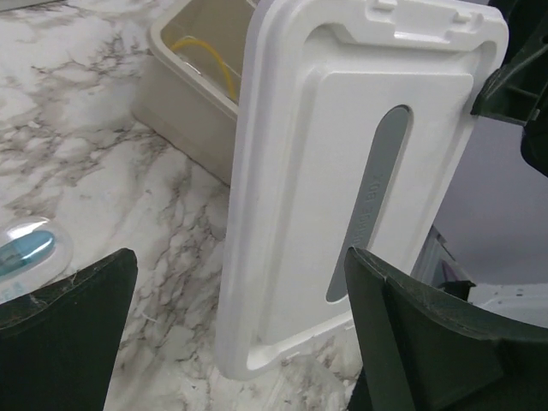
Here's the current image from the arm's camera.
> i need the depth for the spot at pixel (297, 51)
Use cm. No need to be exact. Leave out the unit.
17
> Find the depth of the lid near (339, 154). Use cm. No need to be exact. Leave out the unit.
22
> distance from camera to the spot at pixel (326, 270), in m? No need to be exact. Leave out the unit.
0.28
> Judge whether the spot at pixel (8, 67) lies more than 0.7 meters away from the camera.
no
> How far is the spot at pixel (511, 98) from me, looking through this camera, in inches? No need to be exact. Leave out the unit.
12
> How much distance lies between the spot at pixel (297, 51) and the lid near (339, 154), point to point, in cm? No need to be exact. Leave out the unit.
7
